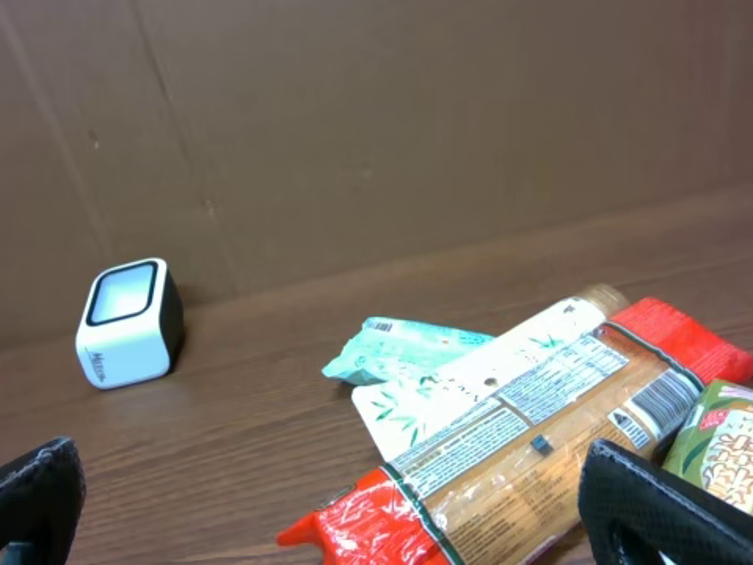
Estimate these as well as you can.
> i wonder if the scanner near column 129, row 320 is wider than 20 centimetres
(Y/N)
N
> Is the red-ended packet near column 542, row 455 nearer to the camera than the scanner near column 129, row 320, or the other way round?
the red-ended packet
